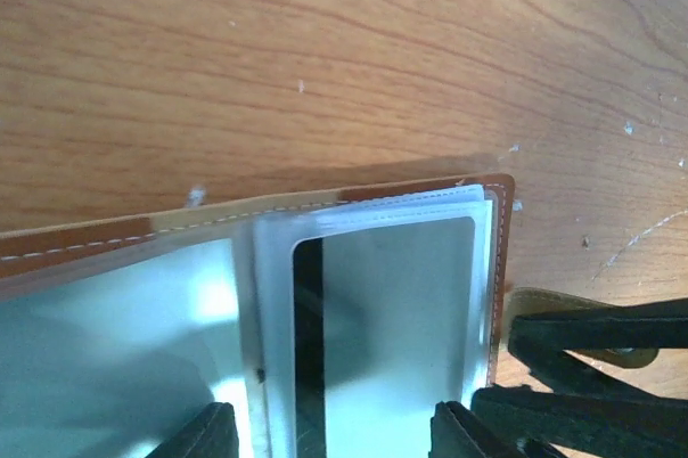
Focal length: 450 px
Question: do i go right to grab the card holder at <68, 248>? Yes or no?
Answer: No

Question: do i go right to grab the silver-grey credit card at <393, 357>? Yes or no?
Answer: Yes

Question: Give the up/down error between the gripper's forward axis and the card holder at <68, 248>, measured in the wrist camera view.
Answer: 4.3 centimeters up

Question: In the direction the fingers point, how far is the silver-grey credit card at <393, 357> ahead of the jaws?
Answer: 2.1 centimeters

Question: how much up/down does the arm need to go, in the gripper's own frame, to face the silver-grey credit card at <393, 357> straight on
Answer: 0.4 centimeters up

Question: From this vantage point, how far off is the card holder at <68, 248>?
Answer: 7.5 centimeters

